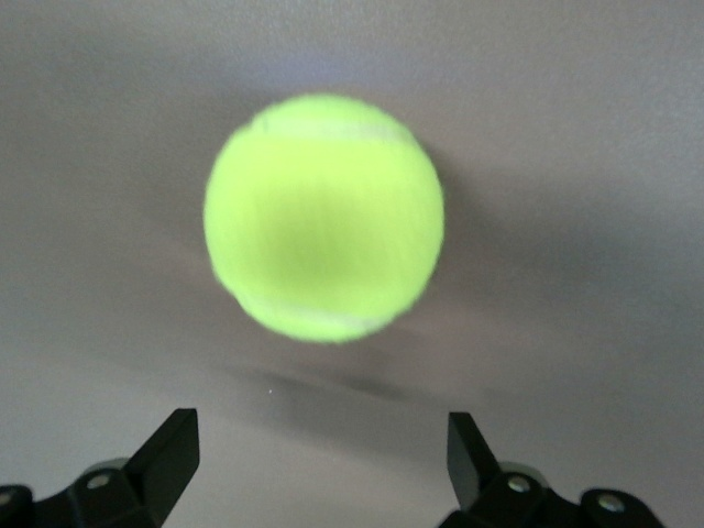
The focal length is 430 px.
[request] Set the gripper width for the yellow-green tennis ball @ (323, 215): how wide is it?
[a] 64.5 cm
[b] 32.2 cm
[c] 16.0 cm
[d] 8.0 cm
[reply] [d]
